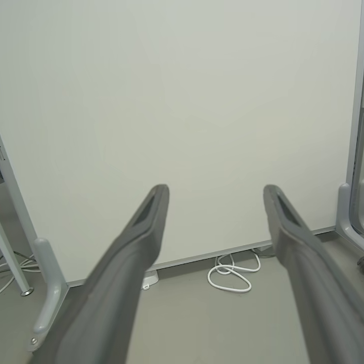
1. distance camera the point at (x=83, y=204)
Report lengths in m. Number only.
0.73
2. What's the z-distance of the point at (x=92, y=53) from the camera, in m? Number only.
0.59
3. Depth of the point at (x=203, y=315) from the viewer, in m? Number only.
0.70
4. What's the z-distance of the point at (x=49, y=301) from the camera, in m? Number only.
0.75
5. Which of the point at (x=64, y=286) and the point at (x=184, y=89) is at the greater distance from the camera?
point at (x=64, y=286)
